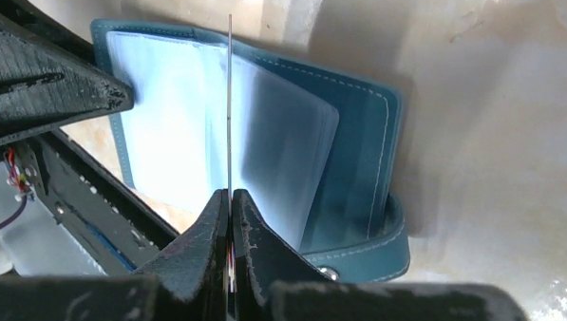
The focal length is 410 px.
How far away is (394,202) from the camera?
148mm

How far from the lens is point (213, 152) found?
19.1 centimetres

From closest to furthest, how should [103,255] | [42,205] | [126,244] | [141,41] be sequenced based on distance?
[141,41] → [126,244] → [103,255] → [42,205]

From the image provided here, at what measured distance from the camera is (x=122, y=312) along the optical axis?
0.101 feet

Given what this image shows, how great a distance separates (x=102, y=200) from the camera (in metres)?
0.353

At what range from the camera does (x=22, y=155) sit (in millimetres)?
431

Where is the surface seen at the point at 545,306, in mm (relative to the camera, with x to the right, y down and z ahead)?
(82, 45, 138)

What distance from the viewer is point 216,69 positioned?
0.556ft

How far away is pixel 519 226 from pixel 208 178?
0.131 m

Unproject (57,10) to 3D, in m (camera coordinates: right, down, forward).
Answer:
(-0.152, -0.101, 0.258)

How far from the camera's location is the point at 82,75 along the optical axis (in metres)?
0.184

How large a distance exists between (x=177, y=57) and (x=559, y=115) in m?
0.140

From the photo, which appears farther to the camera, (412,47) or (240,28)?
(240,28)

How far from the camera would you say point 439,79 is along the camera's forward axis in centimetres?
12.6

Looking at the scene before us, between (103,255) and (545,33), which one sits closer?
(545,33)

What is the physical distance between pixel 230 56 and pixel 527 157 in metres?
0.106

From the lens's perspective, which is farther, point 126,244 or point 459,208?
point 126,244

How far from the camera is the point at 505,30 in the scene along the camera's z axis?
0.362 feet

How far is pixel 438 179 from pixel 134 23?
0.148m

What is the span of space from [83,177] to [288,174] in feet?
0.893

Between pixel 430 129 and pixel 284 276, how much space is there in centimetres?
8.1

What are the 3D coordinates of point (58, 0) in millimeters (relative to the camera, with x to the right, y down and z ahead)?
(-149, -106, 252)

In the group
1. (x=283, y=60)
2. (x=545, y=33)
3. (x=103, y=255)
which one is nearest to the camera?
(x=545, y=33)
